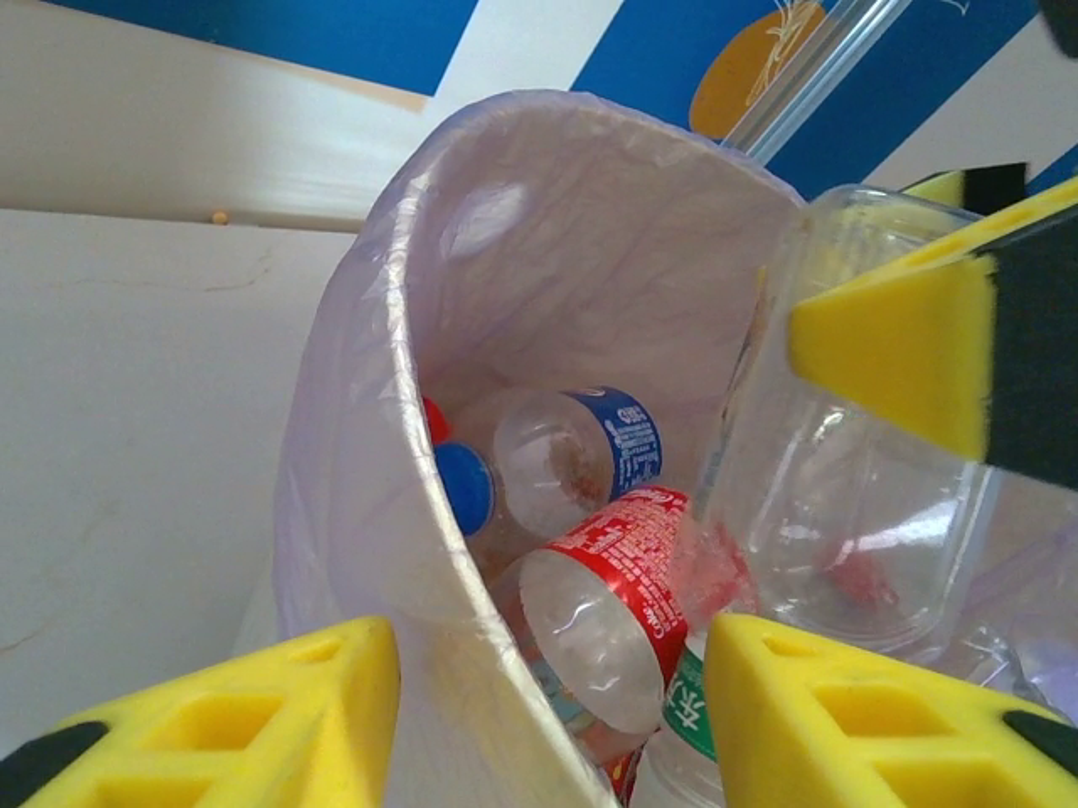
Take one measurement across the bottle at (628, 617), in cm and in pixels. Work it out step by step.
Real size ≈ 4.9 cm
Edge pixels: (575, 528), (666, 680)
Apparent size = sqrt((666 - 575)^2 + (680 - 528)^2) = 177 px
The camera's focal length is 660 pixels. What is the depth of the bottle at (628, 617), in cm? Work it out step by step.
Depth = focal length * real size / apparent size = 660 * 4.9 / 177 = 18.3 cm
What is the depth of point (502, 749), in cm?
8.4
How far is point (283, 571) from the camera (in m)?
0.13
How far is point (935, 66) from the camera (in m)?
0.63
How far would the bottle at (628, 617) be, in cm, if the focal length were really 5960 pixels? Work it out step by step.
Depth = focal length * real size / apparent size = 5960 * 4.9 / 177 = 165.0 cm
